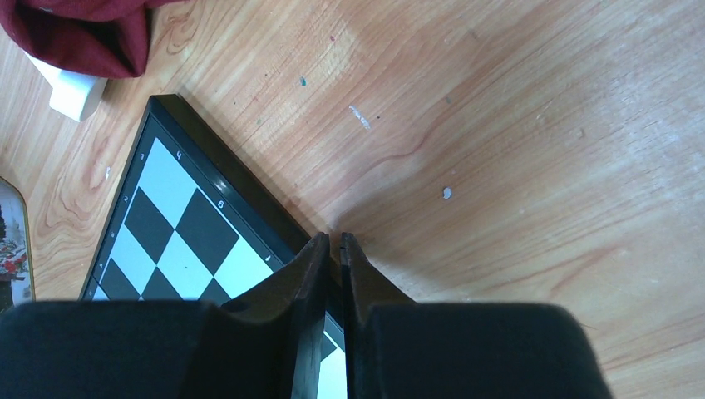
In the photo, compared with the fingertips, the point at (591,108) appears higher.
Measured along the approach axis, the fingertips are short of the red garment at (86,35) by 8.3 centimeters.
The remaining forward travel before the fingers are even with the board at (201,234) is 1.5 centimeters.
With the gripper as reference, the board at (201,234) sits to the left.
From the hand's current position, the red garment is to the left.
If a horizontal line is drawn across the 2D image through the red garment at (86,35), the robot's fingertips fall below it.
